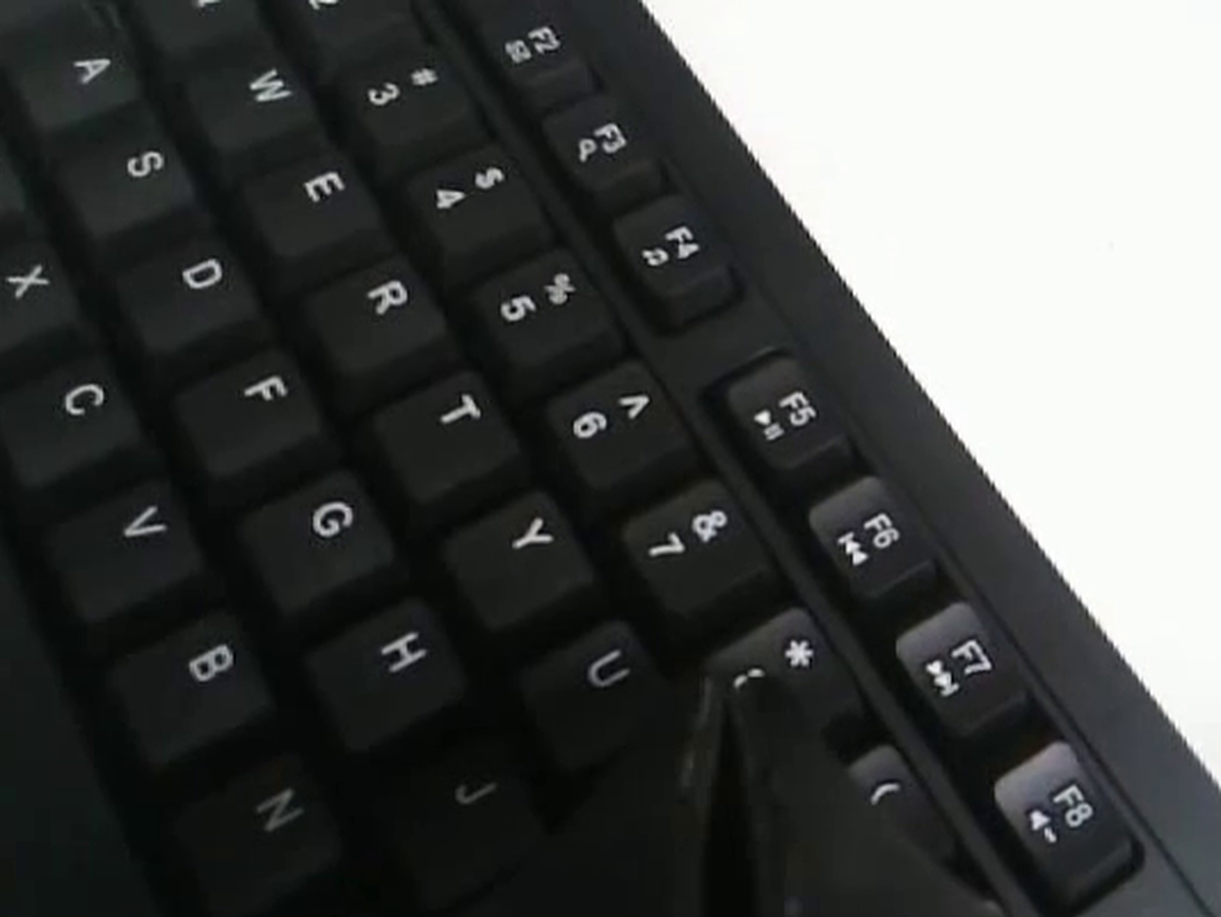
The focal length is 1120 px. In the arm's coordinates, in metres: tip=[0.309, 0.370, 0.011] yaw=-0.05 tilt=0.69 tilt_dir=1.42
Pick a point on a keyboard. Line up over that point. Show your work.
Keyboard: at (325, 341)
Spot straight below the gripper: (719, 822)
Gap right in the image ≈ -0.050 m
Gap up in the image ≈ 0.058 m
Image right, in the arm's axes = (cos(yaw), sin(yaw)) = (cos(-0.05), sin(-0.05)) = (0.999, -0.050)
Image up, in the arm's axes = (-sin(yaw), cos(yaw)) = (0.050, 0.999)
Move = gap right * image right + gap up * image up = -0.050 * (0.999, -0.050) + 0.058 * (0.050, 0.999) = (-0.047, 0.060) m
New position = tip + move = (0.309, 0.370) + (-0.047, 0.060) = (0.262, 0.430) m
Distance to move = sqrt((-0.047)^2 + 0.060^2) = 0.076 m
Lined up already (within 0.02 m)? 0.076 >= 0.02, so no
